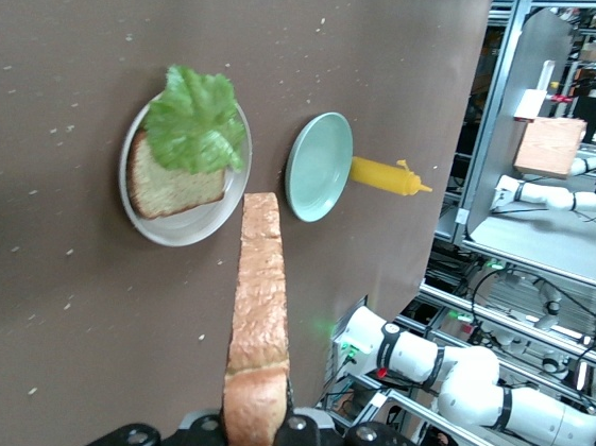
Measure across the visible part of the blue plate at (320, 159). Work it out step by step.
Real size ≈ 19.9 cm
Opposite edges: (303, 220), (333, 113)
Size in pixels = √((333 − 303)² + (220 − 113)²) = 111 px
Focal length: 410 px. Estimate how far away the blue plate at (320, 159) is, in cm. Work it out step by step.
Depth = focal length × real size ÷ size in pixels = 410 × 19.9 ÷ 111 = 73.5 cm
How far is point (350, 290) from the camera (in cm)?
112.3
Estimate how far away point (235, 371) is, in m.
0.124
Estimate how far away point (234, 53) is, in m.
0.527
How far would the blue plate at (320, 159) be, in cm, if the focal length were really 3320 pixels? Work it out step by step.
Depth = focal length × real size ÷ size in pixels = 3320 × 19.9 ÷ 111 = 595.2 cm
